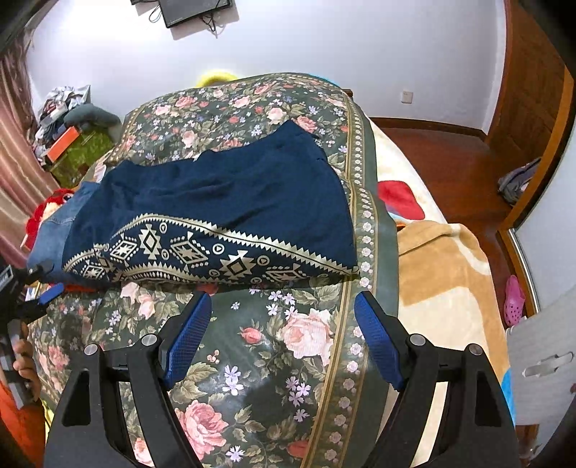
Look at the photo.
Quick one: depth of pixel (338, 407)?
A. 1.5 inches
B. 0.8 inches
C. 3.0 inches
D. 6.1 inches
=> D
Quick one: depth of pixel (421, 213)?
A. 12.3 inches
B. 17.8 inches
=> A
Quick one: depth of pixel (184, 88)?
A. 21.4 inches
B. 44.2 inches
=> B
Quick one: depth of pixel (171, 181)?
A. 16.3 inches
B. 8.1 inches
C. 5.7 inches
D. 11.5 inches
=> D
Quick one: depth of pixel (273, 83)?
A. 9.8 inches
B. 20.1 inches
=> B
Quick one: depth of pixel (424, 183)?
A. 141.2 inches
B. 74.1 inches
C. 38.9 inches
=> C
